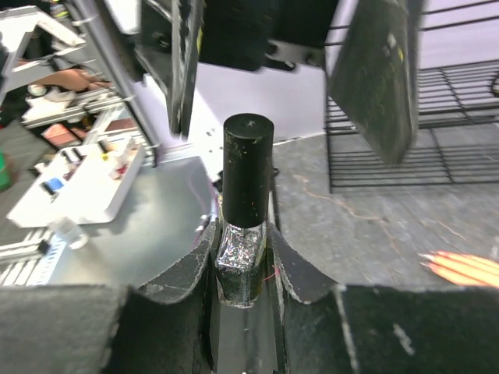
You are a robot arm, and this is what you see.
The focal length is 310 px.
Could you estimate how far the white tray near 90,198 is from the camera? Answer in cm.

71.1 cm.

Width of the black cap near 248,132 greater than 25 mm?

No.

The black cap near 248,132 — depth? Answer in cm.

8.2 cm.

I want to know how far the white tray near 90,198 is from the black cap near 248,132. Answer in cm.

73.0 cm.

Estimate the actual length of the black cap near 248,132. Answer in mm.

36 mm.

